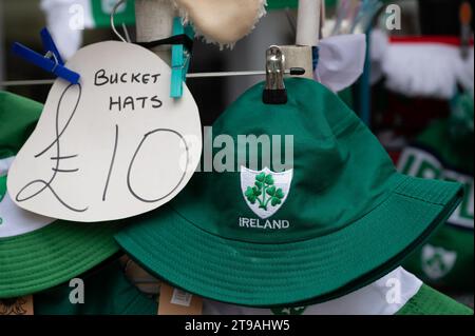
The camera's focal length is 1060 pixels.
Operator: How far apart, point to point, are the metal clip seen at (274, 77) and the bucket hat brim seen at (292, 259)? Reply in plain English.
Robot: The distance separating the metal clip seen at (274, 77) and the bucket hat brim seen at (292, 259) is roughly 0.172 meters.
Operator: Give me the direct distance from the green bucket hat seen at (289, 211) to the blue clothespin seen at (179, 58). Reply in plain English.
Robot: The direct distance between the green bucket hat seen at (289, 211) and the blue clothespin seen at (179, 58) works out to 0.185 meters.
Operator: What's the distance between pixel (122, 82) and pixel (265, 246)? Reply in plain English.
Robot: The distance of pixel (122, 82) from pixel (265, 246) is about 0.216 meters.
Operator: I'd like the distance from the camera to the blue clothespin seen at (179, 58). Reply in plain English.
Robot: The depth of the blue clothespin seen at (179, 58) is 1.018 meters.
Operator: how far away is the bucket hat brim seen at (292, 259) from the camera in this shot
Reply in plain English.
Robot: From the lens, the bucket hat brim seen at (292, 259) is about 0.963 meters away.
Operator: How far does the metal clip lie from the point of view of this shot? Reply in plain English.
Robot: The estimated depth of the metal clip from the camera is 0.996 meters.
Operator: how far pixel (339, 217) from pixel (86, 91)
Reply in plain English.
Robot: Pixel (339, 217) and pixel (86, 91) sit about 0.282 meters from each other.
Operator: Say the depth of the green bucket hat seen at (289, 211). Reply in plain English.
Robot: Relative to the camera, the green bucket hat seen at (289, 211) sits at a depth of 0.964 meters.
